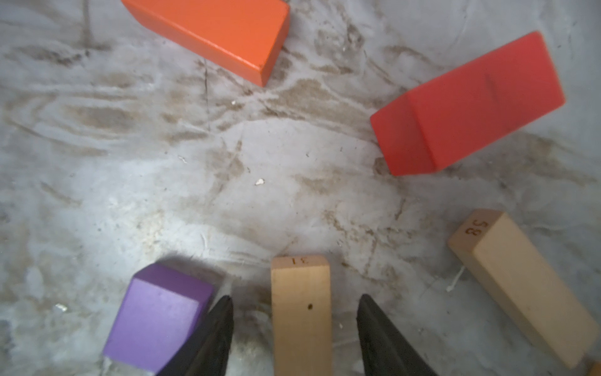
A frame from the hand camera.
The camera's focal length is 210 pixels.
Operator: To drag a cursor across this photo from the purple cube at 166,299 to the plain tan block at 495,251, which way would you move the mouse, right or left?
(A) left
(B) right
Robot: B
Operator: In standard pixel coordinates, does the purple cube at 166,299 have a smaller x-coordinate than the plain tan block at 495,251?
(A) no
(B) yes
Robot: B
Operator: On which side should I place a label so it stays clear of the red block at 466,108, right or left?
(A) right
(B) left
Robot: B
Operator: After turning the image a quarter turn counterclockwise, would the orange block at 234,32 sit above or below the red block at 466,108?
(A) above
(B) below
Robot: B
